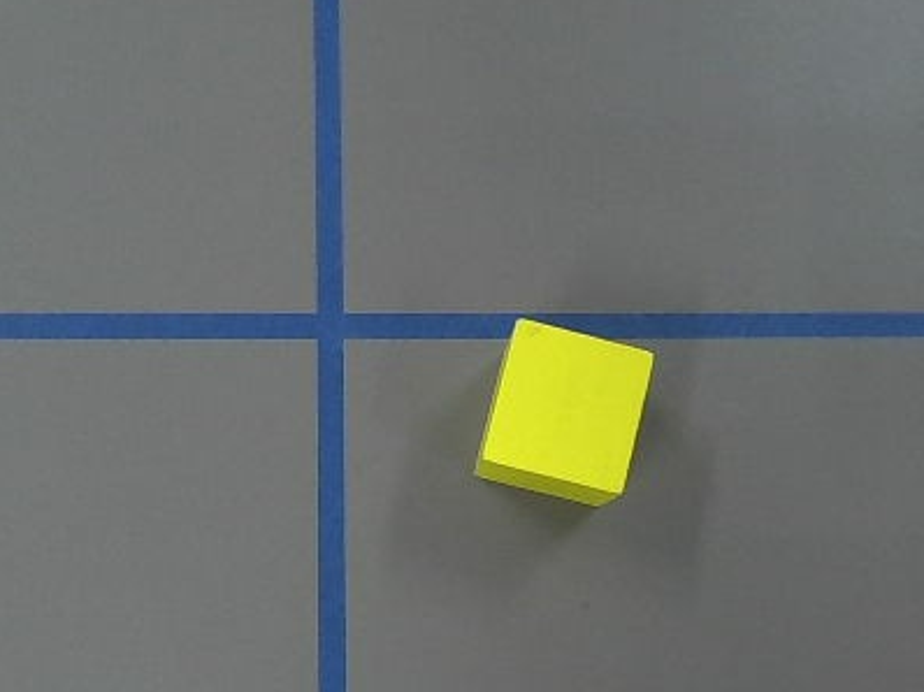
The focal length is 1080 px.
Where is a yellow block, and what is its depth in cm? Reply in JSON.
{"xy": [567, 395], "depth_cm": 36.4}
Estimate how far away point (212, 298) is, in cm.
40.7
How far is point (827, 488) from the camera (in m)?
0.42
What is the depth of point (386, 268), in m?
0.41
